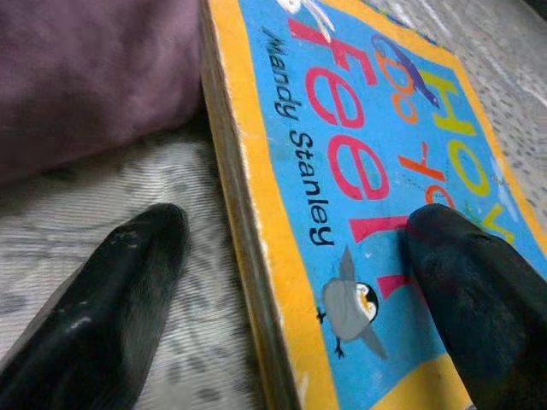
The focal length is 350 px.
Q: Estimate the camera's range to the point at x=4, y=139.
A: 6.3 centimeters.
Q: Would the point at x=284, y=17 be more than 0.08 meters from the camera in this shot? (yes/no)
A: yes
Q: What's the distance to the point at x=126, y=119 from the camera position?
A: It's roughly 8.7 centimeters from the lens.
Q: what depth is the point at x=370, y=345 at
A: 8.3 centimeters or so.
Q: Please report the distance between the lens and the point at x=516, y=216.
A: Roughly 16.7 centimeters.
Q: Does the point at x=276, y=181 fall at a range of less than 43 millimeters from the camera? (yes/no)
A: no
